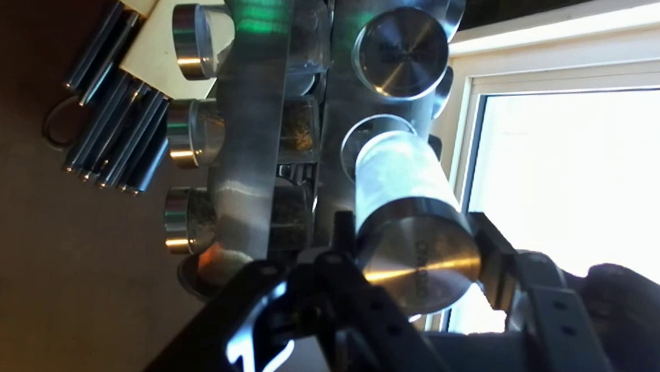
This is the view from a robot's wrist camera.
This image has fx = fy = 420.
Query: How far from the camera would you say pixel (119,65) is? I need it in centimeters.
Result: 44.8 cm
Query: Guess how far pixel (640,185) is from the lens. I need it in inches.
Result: 19.4 in
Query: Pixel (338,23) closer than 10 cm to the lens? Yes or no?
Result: no
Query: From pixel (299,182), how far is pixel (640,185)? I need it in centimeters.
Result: 43.6 cm
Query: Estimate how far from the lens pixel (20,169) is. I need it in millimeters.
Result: 514 mm
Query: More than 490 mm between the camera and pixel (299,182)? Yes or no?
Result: no
